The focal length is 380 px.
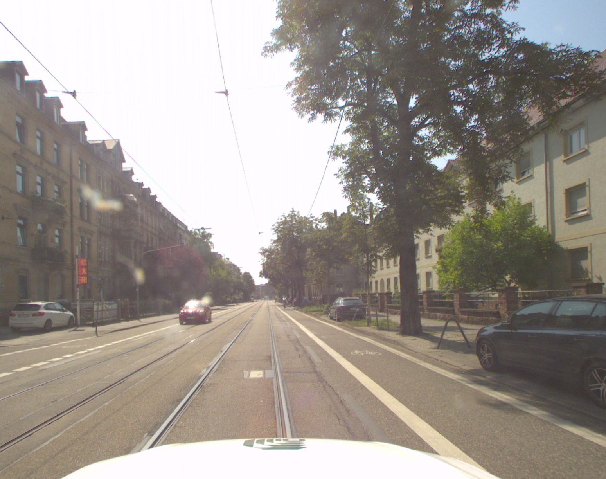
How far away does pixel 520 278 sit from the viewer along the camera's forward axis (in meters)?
20.0

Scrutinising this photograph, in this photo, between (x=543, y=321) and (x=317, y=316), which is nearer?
(x=543, y=321)

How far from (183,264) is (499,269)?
37610 millimetres

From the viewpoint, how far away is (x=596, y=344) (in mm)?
5292

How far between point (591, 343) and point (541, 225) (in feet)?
63.4

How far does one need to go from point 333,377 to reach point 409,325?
676 centimetres

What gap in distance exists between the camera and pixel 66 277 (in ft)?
98.5

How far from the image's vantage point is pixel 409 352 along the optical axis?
10230mm

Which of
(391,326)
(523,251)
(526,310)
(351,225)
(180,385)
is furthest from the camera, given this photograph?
(523,251)

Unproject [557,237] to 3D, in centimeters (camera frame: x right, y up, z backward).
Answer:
(1307, -8, -2129)

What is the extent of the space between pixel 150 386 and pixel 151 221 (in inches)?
2107

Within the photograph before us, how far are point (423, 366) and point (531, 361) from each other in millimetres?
2265

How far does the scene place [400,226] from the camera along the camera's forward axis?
43.9 ft

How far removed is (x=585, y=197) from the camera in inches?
787

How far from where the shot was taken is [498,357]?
7.38 m

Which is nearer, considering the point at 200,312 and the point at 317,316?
the point at 200,312

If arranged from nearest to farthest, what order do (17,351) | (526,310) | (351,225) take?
1. (526,310)
2. (17,351)
3. (351,225)

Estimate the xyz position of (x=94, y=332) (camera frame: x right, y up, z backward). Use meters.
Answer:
(-10.79, -4.70, -18.13)

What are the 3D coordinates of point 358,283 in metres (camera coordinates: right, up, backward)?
(8.85, -7.49, -63.82)

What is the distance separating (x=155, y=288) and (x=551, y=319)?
5520cm

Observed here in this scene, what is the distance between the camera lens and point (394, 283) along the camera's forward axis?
4605 centimetres

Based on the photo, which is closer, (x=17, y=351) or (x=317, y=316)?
(x=17, y=351)

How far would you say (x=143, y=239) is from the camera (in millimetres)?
51011
